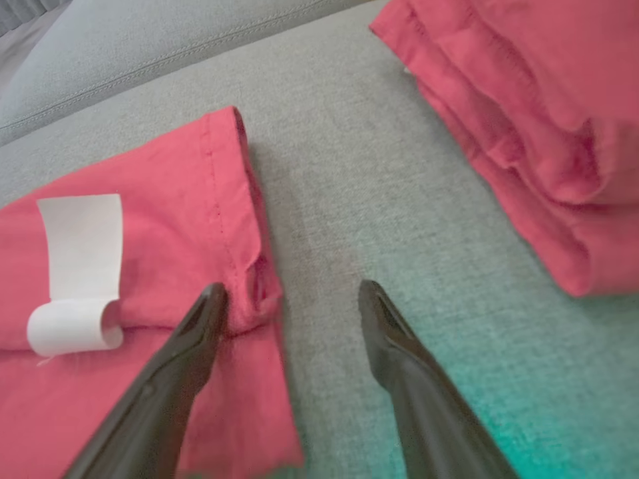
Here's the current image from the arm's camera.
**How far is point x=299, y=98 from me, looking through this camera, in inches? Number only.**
6.9

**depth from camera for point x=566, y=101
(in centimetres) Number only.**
8.9

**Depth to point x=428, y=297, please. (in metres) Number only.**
0.098

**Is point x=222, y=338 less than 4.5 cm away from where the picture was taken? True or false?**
False

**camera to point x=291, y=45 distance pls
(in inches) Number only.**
9.0

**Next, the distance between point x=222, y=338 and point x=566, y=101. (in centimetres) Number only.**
11.2

